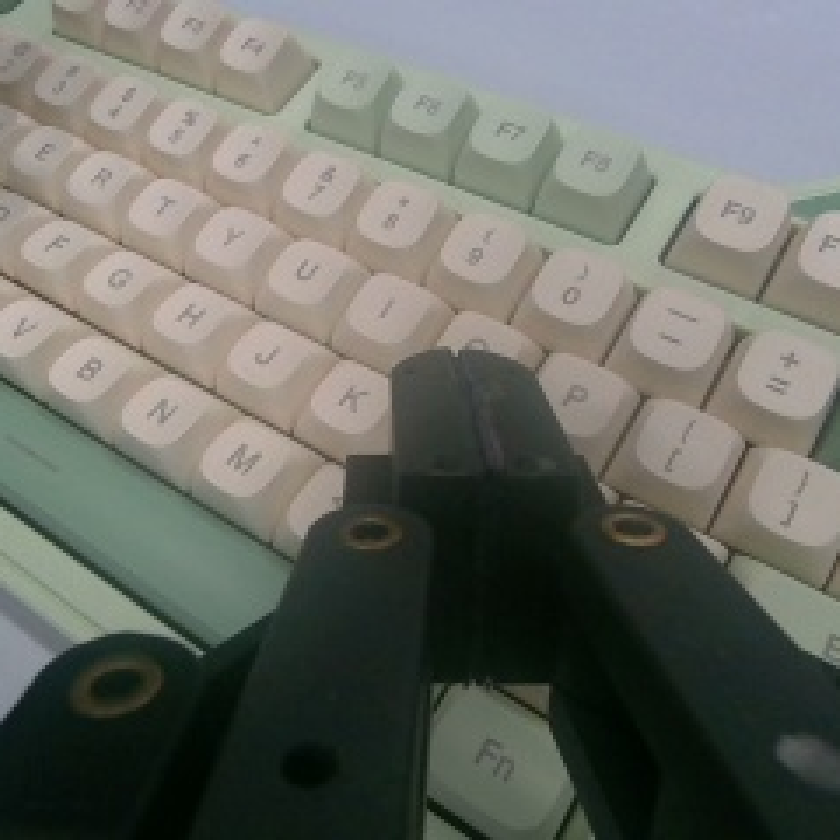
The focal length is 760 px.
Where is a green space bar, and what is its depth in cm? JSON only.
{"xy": [148, 537], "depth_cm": 12.7}
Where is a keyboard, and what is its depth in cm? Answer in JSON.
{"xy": [75, 288], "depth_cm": 15.5}
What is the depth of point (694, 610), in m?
0.06
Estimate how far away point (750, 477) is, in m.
0.12
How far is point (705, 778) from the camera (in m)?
0.05
